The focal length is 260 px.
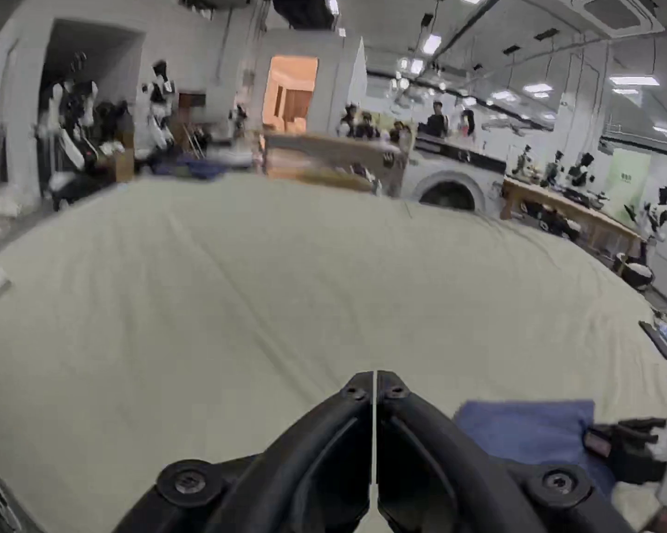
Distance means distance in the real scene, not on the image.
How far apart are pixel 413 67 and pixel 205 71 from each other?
19.592ft

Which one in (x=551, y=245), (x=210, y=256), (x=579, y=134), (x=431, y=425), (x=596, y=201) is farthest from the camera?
(x=579, y=134)

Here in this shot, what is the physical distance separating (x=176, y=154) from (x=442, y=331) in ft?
12.215

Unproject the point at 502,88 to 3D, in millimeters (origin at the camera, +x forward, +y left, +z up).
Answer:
(6179, -5432, 5984)

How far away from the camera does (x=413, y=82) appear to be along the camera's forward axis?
6556 millimetres

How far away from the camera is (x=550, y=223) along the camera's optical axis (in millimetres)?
3196

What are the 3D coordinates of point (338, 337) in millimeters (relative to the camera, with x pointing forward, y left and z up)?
(308, -4, -85)

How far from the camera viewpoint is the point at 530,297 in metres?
0.443

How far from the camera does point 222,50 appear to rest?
416.4 centimetres

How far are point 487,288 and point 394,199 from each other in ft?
1.985

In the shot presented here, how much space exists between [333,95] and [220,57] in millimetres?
2754

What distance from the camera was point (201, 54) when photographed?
12.812 ft

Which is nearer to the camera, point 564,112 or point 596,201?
point 596,201

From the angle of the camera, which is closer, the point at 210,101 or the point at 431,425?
the point at 431,425

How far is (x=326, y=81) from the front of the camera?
16.601 feet

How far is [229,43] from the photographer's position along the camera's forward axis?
13.452 feet

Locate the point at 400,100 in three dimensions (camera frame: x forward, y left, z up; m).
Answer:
(6.803, -1.906, 5.042)

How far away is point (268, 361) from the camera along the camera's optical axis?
10.22 inches

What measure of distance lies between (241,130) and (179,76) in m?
2.462

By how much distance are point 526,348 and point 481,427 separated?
0.184 metres

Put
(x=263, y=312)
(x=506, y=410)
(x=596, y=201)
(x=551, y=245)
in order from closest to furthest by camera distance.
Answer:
(x=506, y=410) → (x=263, y=312) → (x=551, y=245) → (x=596, y=201)

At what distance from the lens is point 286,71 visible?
518.0 centimetres
